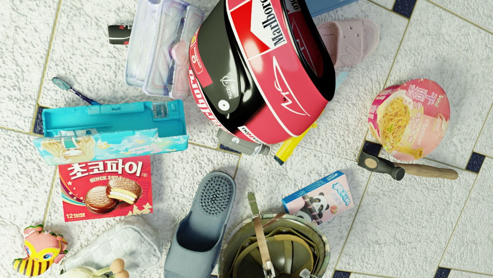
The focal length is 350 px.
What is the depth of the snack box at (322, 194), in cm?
79.6
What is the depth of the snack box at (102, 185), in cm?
64.9
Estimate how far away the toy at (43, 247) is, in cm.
64.2
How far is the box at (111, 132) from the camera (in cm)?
56.8
